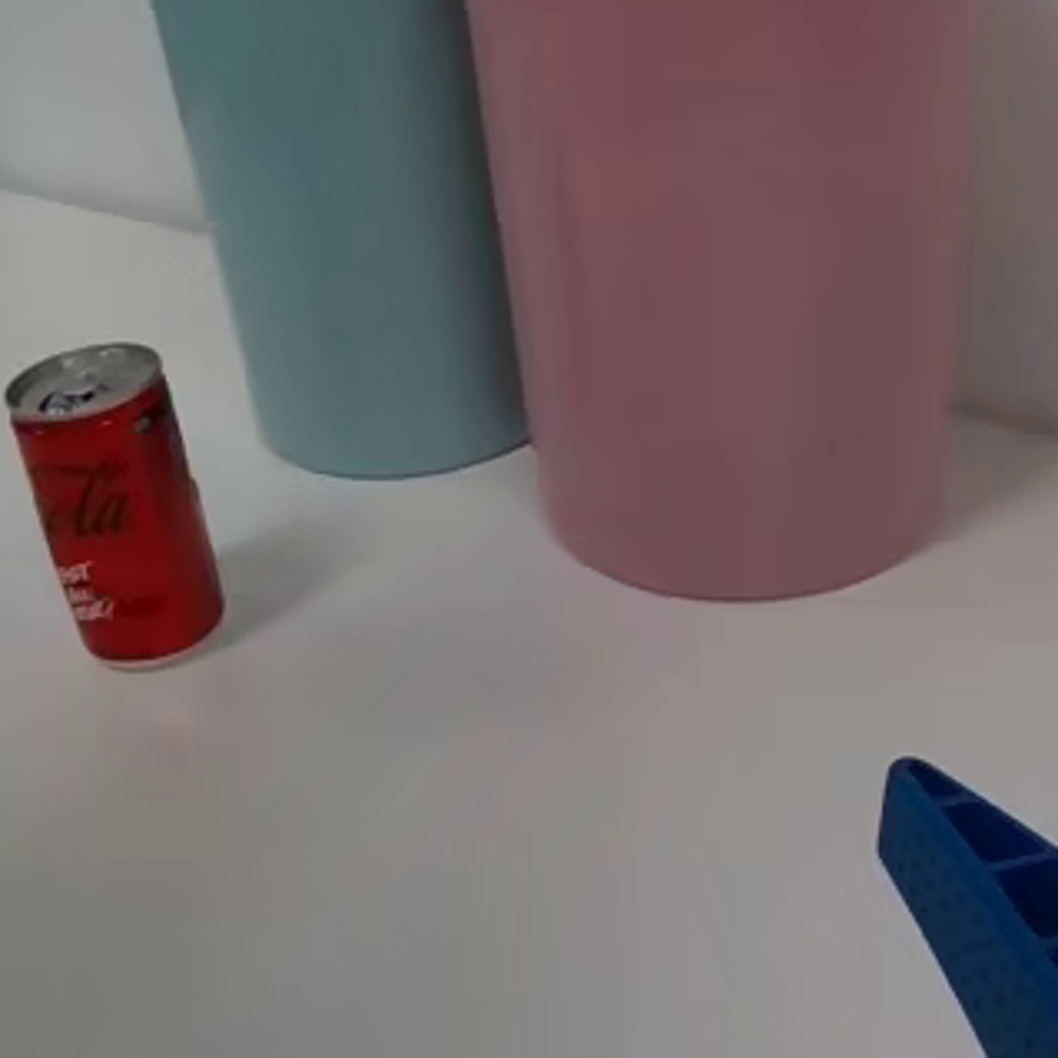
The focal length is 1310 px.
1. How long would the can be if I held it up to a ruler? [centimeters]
roughly 11.0 centimetres
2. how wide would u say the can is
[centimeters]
roughly 5.1 centimetres
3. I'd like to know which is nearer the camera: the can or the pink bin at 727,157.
the pink bin
